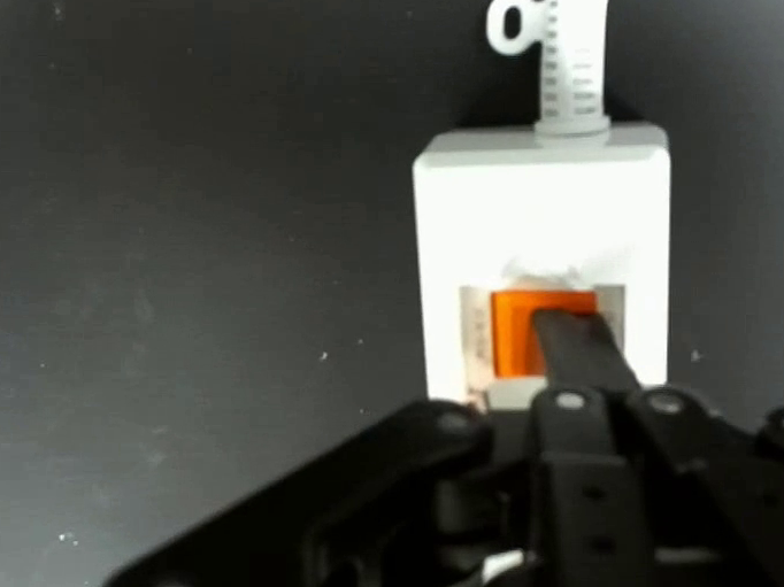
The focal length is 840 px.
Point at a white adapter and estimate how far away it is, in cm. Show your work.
Position in the image: (539, 209)
Opposite edges: (420, 269), (668, 254)
Apparent span = sqrt((668 - 420)**2 + (269 - 254)**2) = 248 px
True span ~ 4.9 cm
Distance = focal length * true span / apparent span = 840 * 4.9 / 248 = 16.6 cm
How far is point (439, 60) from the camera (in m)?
0.196
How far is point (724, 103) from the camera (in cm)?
18.5
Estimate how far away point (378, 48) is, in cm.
19.8
